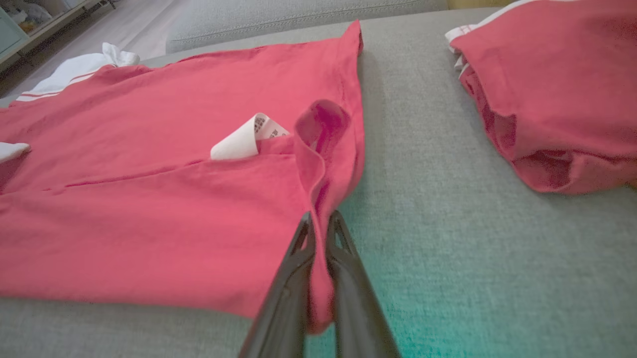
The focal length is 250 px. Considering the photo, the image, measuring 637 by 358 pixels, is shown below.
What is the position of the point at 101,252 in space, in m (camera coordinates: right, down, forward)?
(-0.119, 0.030, 0.130)

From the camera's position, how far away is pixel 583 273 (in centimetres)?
9.9

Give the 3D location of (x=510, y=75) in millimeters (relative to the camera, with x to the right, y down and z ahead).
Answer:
(102, -65, 127)

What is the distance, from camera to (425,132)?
0.151 m

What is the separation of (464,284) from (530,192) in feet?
0.203

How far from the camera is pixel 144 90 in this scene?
22.1cm

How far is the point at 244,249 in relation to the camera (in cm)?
11.8

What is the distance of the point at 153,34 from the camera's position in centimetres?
149.6

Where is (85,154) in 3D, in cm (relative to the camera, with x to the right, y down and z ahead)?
(-17.5, -3.3, 17.8)

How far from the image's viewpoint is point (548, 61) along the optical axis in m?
0.122

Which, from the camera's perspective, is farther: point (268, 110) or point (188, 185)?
point (268, 110)

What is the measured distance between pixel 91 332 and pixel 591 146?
249 millimetres

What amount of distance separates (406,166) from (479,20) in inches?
8.70

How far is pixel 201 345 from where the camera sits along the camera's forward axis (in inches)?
4.18

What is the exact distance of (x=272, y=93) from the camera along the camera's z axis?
189 mm

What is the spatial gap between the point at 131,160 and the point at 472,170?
0.214m

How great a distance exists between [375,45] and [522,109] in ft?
0.502

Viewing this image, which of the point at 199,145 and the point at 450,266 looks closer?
the point at 450,266

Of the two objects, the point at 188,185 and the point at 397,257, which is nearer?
the point at 397,257

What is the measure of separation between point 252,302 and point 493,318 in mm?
99

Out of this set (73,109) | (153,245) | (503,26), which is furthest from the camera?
(73,109)

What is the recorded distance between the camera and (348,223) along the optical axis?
0.125 meters

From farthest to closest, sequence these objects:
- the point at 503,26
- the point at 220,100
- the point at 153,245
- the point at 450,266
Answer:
the point at 220,100
the point at 503,26
the point at 153,245
the point at 450,266
